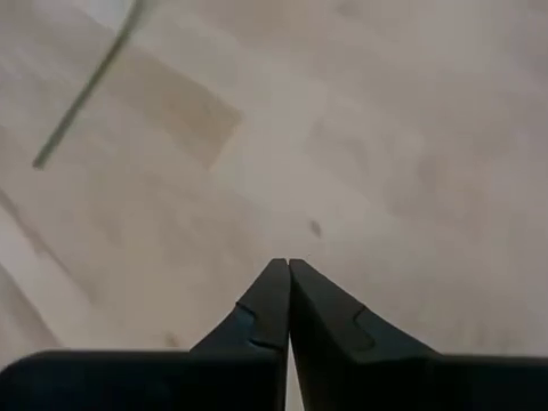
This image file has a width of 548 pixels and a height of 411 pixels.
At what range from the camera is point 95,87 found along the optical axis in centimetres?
32.5

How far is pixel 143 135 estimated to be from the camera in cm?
29.9

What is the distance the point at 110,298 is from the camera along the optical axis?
0.928 feet

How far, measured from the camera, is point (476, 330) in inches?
8.08

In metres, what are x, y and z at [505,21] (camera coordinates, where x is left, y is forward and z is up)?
(-0.138, 0.227, 0.110)

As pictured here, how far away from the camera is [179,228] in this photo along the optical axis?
0.274 metres

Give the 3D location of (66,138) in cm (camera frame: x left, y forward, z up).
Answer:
(19.0, 32.6, 6.1)

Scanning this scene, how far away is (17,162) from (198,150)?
200 mm

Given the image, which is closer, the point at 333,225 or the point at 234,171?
the point at 333,225

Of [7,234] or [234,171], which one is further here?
[7,234]

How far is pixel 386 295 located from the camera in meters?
0.222

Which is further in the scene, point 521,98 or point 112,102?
point 112,102

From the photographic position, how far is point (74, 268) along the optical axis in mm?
299

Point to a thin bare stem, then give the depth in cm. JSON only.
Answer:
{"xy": [83, 91], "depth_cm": 32.8}

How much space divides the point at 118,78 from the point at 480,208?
297mm

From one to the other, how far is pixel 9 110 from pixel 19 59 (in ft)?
0.178

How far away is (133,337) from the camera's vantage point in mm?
271

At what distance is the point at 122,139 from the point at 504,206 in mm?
278
